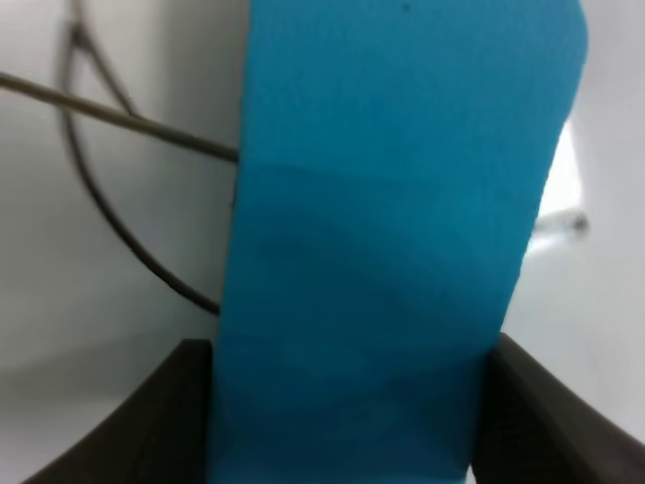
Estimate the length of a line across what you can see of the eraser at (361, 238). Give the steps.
Actual span ≈ 5.1 cm
Edge pixels: (233, 225), (523, 255)
Span in the image = √((523 − 233)² + (255 − 225)²) = 292 px
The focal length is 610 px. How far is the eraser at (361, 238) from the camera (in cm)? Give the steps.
Depth = focal length × actual span / span in the image = 610 × 5.1 / 292 = 10.7 cm
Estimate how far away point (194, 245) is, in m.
0.122
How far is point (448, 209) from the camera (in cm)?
10.3
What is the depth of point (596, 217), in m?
0.136
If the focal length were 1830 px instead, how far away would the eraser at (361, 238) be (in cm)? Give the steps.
Depth = focal length × actual span / span in the image = 1830 × 5.1 / 292 = 32.0 cm
